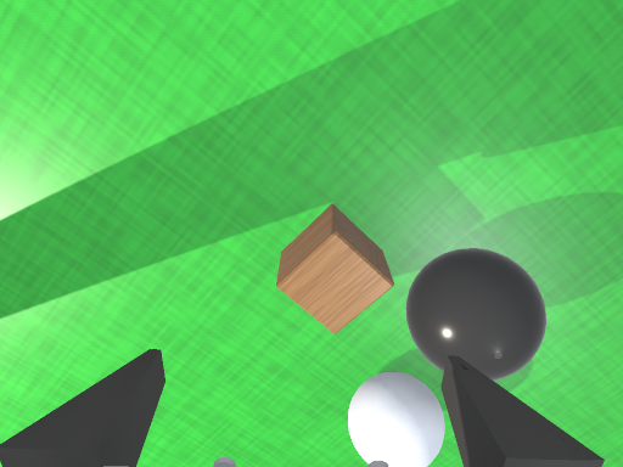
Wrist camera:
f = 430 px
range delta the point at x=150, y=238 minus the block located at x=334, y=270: 3.8 cm.
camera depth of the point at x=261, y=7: 19.4 cm.
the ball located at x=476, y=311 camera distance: 18.8 cm.
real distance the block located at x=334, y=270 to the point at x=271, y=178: 6.1 cm.
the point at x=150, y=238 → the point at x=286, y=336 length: 10.0 cm.
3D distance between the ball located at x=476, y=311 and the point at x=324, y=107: 12.0 cm.
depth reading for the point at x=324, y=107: 21.1 cm.
